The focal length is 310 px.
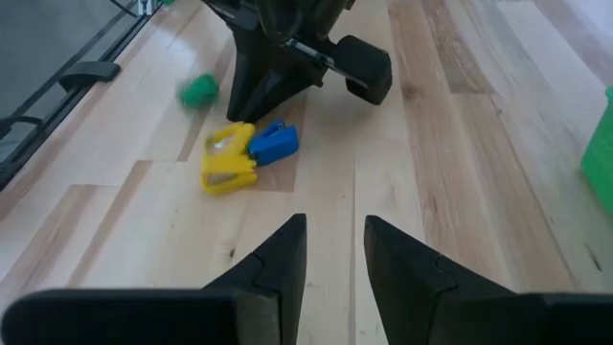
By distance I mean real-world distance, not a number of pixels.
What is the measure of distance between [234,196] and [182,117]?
11.1 cm

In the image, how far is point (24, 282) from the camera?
0.639ft

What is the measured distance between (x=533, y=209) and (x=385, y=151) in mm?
104

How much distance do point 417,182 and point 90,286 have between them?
0.733 ft

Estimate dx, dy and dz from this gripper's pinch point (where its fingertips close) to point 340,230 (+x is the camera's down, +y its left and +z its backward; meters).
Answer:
(0.018, -0.011, -0.094)

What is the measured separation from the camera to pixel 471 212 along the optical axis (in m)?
0.205

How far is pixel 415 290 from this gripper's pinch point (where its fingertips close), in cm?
4.4

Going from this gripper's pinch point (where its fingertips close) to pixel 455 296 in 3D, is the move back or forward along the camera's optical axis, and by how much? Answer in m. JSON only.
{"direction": "back", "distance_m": 0.053}

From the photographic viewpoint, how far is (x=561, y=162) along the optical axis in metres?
0.225

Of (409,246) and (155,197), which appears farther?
(155,197)

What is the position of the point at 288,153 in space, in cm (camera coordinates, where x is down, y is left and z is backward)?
(-1.6, 1.4, -24.2)

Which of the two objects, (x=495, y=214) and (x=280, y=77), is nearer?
(x=495, y=214)

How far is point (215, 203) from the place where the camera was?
0.733 ft

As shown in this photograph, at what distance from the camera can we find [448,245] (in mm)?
191

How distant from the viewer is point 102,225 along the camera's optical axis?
8.57 inches

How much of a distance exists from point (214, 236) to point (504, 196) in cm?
19.7

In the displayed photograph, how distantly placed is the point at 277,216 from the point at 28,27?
92.35 inches

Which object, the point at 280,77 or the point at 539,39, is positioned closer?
the point at 280,77

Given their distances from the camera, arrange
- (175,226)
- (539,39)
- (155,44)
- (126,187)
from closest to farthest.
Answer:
1. (175,226)
2. (126,187)
3. (539,39)
4. (155,44)

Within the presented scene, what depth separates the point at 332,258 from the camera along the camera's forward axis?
0.192m

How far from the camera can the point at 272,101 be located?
0.262 meters

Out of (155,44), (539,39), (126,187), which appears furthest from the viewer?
(155,44)

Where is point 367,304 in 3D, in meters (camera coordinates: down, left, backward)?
(0.072, -0.033, -0.173)

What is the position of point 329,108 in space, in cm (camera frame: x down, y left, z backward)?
(-5.8, -2.0, -28.0)

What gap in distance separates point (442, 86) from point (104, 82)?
34.5 cm

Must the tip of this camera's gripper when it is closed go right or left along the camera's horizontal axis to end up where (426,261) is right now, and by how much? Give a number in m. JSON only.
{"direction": "right", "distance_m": 0.017}

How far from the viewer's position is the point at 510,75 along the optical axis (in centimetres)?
29.3
